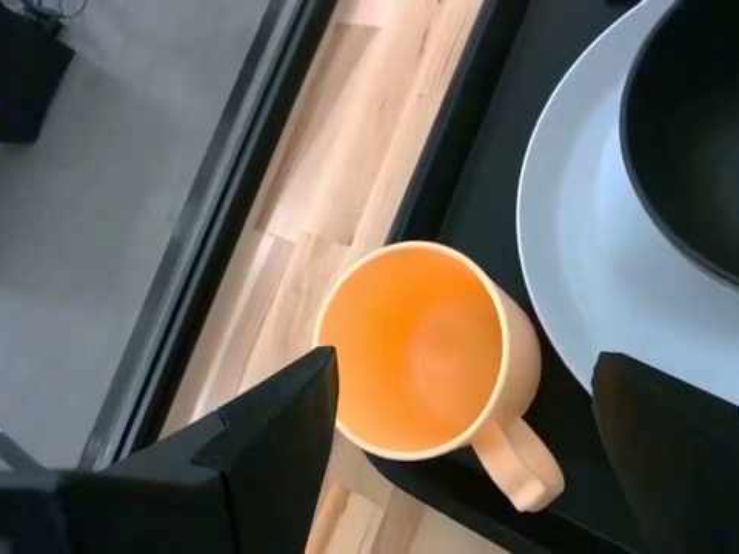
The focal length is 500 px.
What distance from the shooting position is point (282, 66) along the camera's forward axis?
0.38 meters

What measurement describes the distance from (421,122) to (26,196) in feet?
7.81

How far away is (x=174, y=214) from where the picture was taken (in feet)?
5.70

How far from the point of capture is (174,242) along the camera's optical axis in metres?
1.71

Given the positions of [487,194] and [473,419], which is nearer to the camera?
[473,419]

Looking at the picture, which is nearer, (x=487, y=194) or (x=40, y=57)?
(x=487, y=194)

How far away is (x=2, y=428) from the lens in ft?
6.28

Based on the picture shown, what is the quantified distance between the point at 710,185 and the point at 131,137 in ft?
6.86

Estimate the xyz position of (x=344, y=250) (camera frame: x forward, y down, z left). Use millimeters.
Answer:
(335, -18, 16)

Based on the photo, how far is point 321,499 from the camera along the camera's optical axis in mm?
300

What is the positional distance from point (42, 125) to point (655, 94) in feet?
8.58

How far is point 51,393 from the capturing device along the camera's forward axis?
1832 mm

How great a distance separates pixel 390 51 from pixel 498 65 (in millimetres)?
86

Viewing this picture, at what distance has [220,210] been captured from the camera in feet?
1.23

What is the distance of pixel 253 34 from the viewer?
1.77 m

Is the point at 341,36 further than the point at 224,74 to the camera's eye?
No

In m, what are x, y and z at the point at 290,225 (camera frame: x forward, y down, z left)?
(0.362, -0.037, 0.055)

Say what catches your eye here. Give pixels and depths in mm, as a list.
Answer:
- orange mug (424,353): 271 mm
